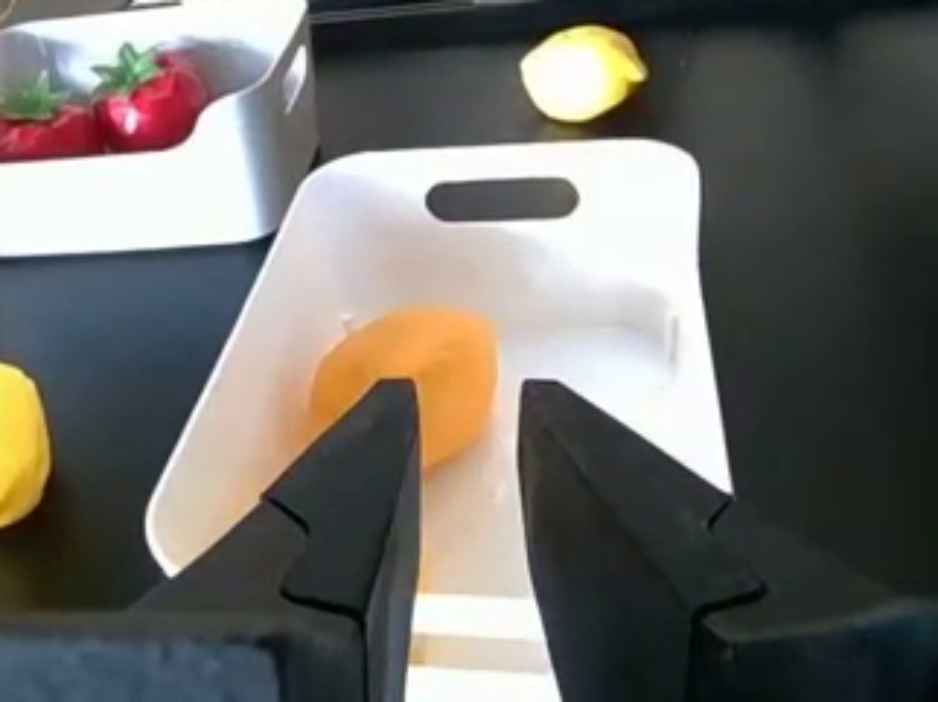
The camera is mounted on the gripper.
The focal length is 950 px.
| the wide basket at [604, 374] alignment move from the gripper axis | Right by 69 millimeters / down by 104 millimeters |
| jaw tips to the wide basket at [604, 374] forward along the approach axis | 222 millimeters |
